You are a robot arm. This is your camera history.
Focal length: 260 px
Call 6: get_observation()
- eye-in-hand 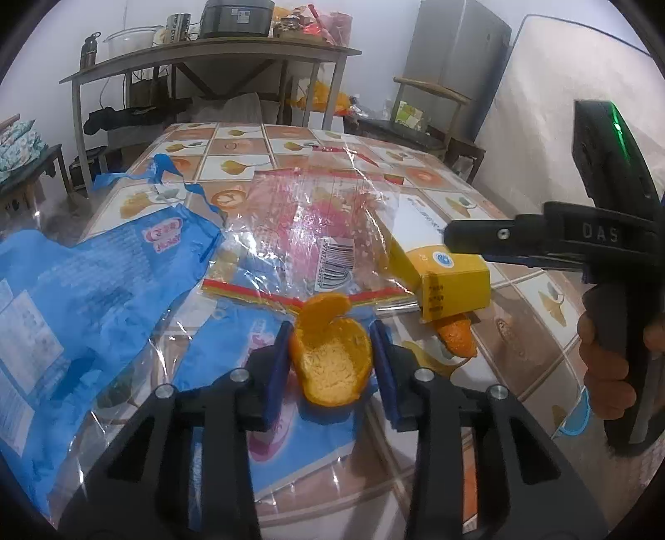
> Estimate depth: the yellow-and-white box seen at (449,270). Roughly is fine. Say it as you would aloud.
fifteen centimetres
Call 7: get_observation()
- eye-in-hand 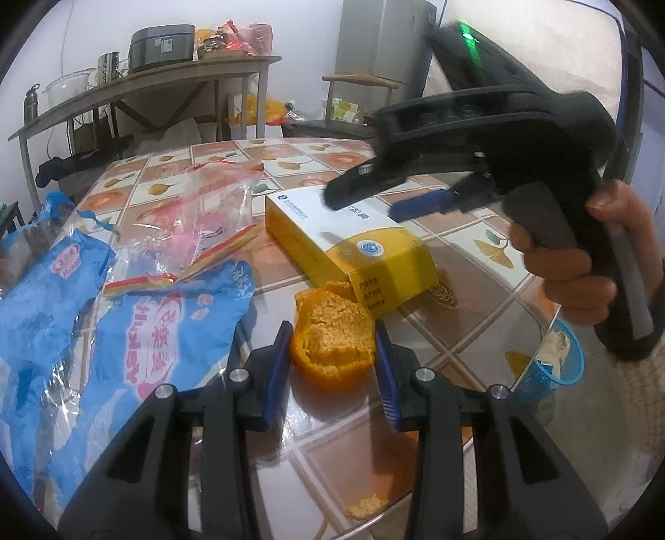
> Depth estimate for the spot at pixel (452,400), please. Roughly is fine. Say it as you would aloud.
six centimetres
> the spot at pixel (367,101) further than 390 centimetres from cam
no
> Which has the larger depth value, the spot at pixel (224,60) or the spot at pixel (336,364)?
the spot at pixel (224,60)
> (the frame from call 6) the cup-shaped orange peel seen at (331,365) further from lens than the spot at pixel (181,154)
no
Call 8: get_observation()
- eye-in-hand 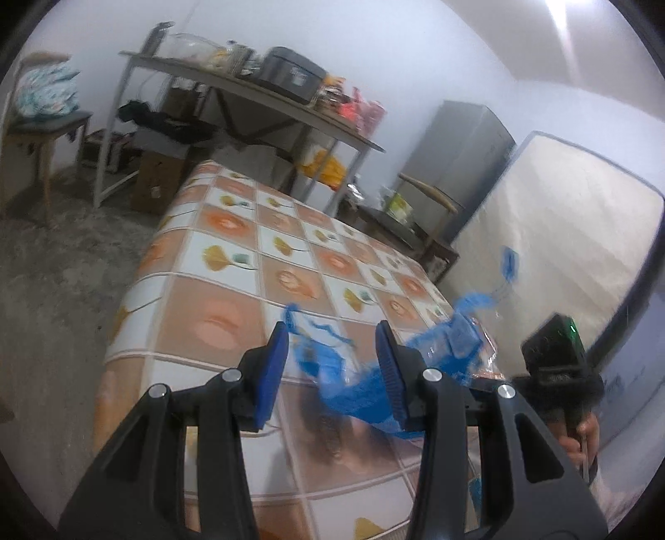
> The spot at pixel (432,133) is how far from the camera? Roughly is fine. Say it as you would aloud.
two hundred six centimetres
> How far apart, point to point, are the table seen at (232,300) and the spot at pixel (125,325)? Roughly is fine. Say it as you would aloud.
eleven centimetres
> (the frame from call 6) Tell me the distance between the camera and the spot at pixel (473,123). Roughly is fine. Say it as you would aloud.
one hundred sixty-one centimetres
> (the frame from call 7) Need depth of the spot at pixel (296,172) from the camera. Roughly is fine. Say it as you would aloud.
thirty-four centimetres
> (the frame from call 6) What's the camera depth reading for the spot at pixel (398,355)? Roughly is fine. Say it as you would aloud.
nine centimetres
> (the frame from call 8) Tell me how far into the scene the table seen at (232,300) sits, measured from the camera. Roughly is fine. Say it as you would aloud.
twenty-four centimetres
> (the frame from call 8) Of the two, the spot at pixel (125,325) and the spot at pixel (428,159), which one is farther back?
the spot at pixel (428,159)
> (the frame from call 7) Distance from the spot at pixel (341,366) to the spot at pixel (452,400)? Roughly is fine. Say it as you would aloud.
five centimetres
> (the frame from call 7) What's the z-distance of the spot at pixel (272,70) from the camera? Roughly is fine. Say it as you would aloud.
one hundred sixty-five centimetres
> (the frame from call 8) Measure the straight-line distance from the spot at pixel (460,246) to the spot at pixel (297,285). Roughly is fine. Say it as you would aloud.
one hundred ninety-nine centimetres
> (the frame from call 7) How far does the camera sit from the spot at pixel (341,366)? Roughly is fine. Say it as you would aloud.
ten centimetres
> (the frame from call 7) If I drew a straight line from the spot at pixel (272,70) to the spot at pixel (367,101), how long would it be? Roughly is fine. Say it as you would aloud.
eighty-seven centimetres
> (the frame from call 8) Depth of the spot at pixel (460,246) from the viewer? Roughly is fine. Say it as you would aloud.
one hundred ninety-six centimetres
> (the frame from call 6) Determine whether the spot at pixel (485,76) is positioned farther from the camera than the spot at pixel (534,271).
yes
